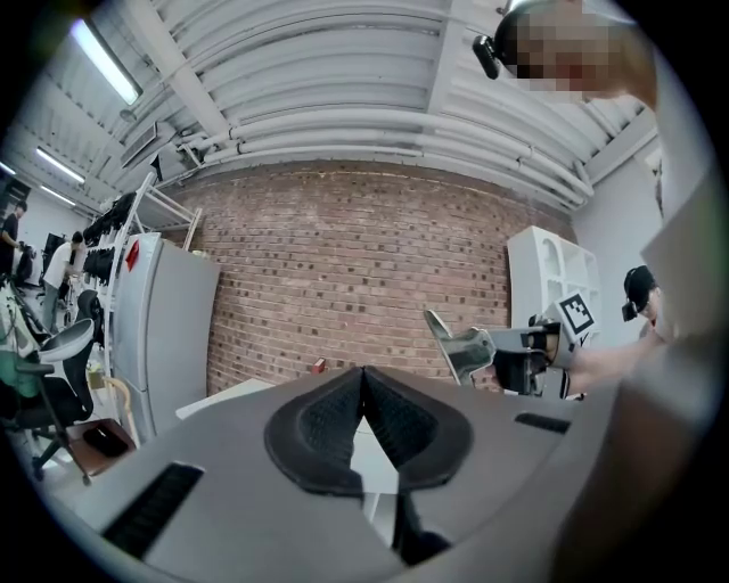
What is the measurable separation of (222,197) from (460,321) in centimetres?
230.3

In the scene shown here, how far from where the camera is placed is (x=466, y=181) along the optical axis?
4.161ft

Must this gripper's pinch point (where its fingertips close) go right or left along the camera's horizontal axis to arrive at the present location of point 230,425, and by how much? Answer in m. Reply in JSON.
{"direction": "left", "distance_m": 0.056}

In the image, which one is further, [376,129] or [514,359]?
[376,129]

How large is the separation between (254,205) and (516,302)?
2.150 meters

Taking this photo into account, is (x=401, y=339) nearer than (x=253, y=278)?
Yes

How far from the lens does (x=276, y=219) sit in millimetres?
1201

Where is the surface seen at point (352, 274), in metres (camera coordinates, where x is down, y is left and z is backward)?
(-0.095, 0.070, -1.111)

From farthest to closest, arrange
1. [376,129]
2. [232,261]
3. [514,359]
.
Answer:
[232,261] > [376,129] > [514,359]

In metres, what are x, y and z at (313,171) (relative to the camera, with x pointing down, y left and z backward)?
(-1.018, 0.425, -1.281)

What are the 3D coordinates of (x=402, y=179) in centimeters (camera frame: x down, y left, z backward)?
(-90.5, -32.2, -125.4)

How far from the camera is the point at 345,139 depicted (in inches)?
41.41

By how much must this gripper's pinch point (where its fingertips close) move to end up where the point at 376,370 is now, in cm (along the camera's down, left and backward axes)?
(-0.4, 0.0, 1.1)

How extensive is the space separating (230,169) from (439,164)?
2.106 m

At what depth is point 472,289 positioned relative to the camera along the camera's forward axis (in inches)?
42.64

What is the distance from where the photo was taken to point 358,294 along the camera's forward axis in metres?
1.088

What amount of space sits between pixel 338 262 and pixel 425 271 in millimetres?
580

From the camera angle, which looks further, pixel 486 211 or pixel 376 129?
pixel 486 211

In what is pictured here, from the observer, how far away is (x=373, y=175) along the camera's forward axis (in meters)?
1.260

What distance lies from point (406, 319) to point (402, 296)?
0.146m

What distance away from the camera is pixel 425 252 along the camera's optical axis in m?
1.133

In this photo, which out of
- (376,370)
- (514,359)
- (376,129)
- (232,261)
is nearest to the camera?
(376,370)

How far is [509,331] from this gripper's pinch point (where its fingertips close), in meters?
0.219

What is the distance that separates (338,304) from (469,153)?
61.17 inches

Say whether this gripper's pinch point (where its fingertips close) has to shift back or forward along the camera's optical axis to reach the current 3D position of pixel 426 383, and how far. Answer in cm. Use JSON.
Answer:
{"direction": "back", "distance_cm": 2.6}

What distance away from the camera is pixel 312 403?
64mm

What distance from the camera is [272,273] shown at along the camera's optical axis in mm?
1123
